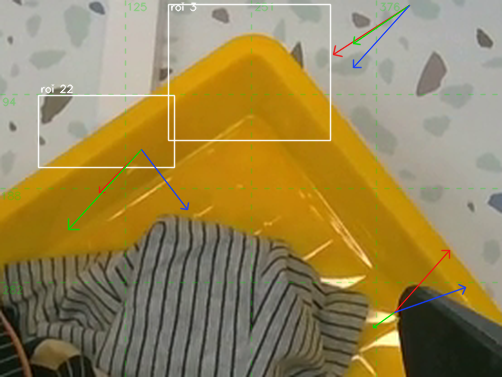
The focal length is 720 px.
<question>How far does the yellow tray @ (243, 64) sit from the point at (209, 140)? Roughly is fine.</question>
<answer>roughly 6cm</answer>
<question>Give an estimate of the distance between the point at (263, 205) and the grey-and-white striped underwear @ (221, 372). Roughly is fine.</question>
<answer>roughly 11cm</answer>
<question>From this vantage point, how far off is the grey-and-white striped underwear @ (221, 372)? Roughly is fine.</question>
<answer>roughly 29cm</answer>
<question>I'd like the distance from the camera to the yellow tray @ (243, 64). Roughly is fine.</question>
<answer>roughly 34cm</answer>
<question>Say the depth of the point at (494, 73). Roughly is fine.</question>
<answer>roughly 40cm</answer>
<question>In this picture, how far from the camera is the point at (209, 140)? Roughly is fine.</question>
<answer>roughly 39cm</answer>
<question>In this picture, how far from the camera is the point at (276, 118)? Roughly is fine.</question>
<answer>roughly 37cm</answer>
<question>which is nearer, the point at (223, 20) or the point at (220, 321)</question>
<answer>the point at (220, 321)</answer>
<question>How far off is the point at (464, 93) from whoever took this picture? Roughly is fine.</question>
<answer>roughly 40cm</answer>
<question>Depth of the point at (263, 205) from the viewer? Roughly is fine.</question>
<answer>roughly 38cm</answer>
